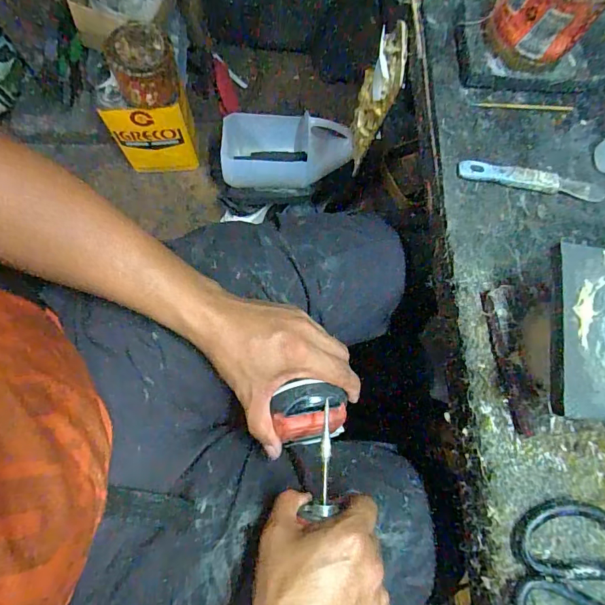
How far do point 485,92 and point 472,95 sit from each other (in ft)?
0.043

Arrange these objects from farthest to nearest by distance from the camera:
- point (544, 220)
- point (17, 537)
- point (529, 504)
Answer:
point (544, 220), point (529, 504), point (17, 537)

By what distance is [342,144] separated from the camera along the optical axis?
808 millimetres

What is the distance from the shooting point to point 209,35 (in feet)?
3.302

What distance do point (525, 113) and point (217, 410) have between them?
1.337 ft

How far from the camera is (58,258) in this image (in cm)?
32.3

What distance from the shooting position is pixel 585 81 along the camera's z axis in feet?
1.368

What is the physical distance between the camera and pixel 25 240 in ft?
1.022

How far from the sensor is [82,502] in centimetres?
28.8

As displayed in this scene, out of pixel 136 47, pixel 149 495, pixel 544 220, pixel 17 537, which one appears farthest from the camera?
pixel 136 47

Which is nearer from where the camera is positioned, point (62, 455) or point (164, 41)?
point (62, 455)

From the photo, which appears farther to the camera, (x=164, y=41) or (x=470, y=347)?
(x=164, y=41)

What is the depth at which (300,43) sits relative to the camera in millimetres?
1012

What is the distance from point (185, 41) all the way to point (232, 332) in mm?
951

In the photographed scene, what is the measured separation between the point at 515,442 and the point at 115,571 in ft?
1.047

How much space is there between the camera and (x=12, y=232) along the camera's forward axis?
0.307 metres

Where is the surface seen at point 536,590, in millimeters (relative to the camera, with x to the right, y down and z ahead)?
(162, 200, 295)

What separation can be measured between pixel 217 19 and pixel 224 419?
0.958 meters

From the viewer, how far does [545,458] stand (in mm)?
318

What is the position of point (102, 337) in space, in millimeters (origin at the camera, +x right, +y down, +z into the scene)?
(-169, 30, 359)

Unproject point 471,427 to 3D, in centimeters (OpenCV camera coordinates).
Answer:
(13.2, 9.8, 33.2)

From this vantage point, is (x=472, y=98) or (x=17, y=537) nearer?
(x=17, y=537)

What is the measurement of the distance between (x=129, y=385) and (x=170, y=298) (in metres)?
0.091
